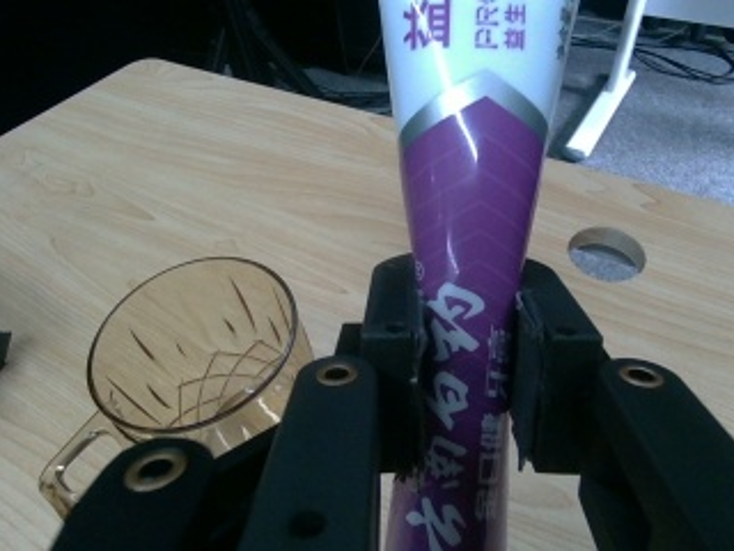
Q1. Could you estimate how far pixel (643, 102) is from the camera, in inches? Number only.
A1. 57.1

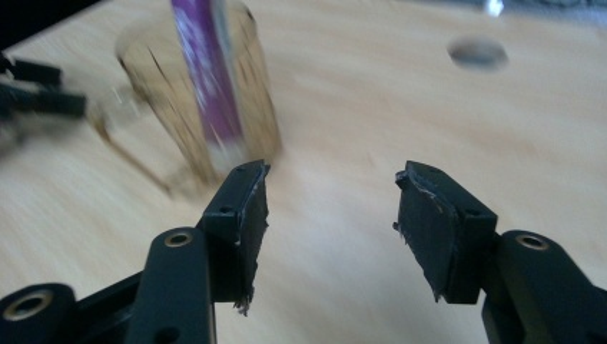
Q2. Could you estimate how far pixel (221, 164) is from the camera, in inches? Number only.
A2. 7.6

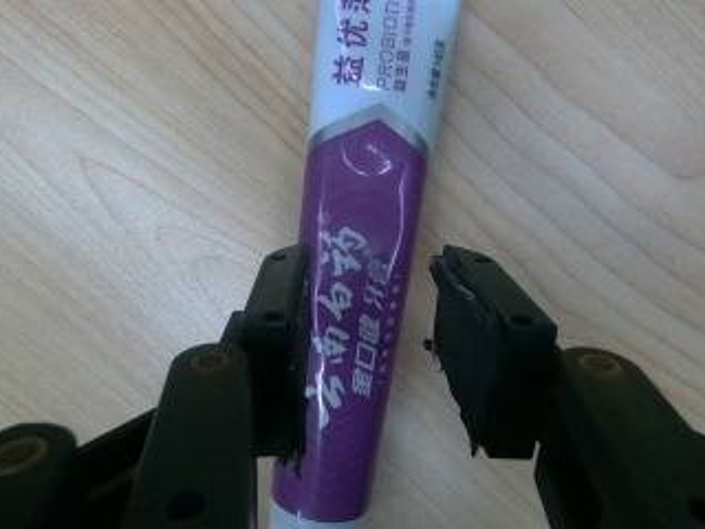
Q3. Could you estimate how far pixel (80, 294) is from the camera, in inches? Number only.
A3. 5.8

